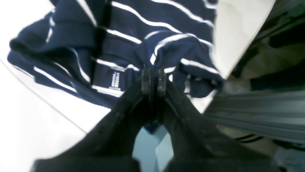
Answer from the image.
Question: how far away is pixel (78,101) from the camera in this shot
Measure in cm. Number only.
Answer: 16.3

Question: What's the distance to pixel (244,17) from the camera position, in cm? Number only.
Answer: 23.5

Question: Need depth of pixel (67,81) from the camera. Measure in cm. Number only.
Answer: 15.0

